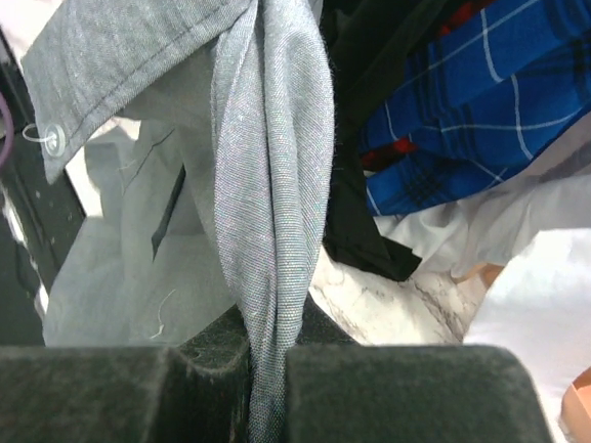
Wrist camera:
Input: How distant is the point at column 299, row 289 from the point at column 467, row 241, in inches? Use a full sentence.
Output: Taking depth into account, the point at column 467, row 241 and the point at column 299, row 289 are 17.0 in apart.
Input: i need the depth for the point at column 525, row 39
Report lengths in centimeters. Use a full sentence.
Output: The point at column 525, row 39 is at a depth of 26.4 cm.
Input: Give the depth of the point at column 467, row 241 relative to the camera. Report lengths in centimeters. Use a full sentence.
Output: The estimated depth of the point at column 467, row 241 from the camera is 46.9 cm.
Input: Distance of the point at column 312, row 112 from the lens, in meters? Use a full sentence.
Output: Looking through the camera, the point at column 312, row 112 is about 0.100 m away.
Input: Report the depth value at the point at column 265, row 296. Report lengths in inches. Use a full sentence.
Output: From the viewpoint of this photo, the point at column 265, row 296 is 3.4 in away.
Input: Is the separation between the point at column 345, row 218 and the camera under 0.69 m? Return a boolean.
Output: true
